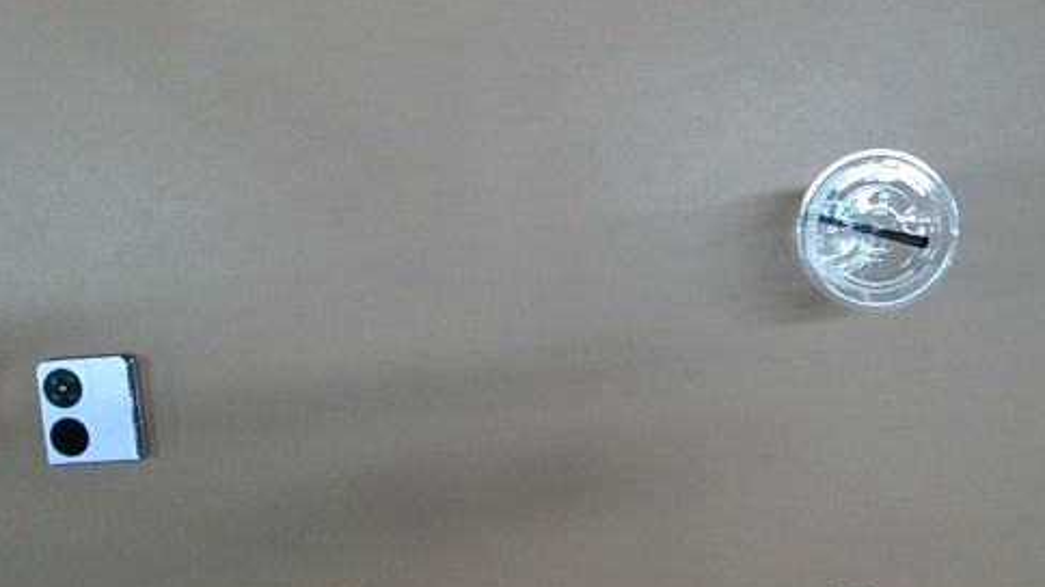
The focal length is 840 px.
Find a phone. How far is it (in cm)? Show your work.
Position in the image: (87, 393)
Edges: (86, 357), (97, 462)
Apparent size = √((97 - 86)² + (462 - 357)²) = 106 px
Physical size ≈ 8.5 cm
Depth = focal length · physical size / apparent size = 840 · 8.5 / 106 = 67.4 cm
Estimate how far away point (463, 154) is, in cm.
64.5
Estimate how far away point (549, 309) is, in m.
0.655
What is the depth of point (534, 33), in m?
0.634
